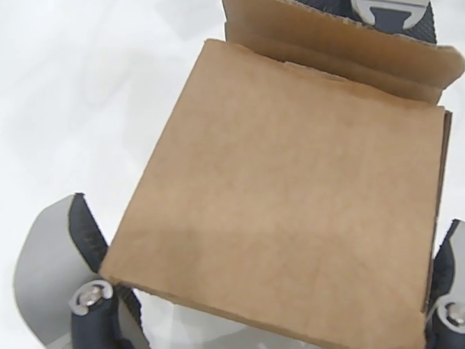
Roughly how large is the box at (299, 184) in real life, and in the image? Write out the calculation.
True span ≈ 8.6 cm
Edges: (256, 326), (349, 20)
Span in the image = √((349 − 256)² + (326 − 20)²) = 320 px
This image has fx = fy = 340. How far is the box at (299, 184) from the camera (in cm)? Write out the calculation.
Depth = focal length × true span ÷ span in the image = 340 × 8.6 ÷ 320 = 9.1 cm
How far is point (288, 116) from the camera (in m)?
0.102
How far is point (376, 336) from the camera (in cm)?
8.3
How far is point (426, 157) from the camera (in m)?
0.101
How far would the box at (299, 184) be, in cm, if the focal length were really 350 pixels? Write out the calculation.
Depth = focal length × true span ÷ span in the image = 350 × 8.6 ÷ 320 = 9.4 cm
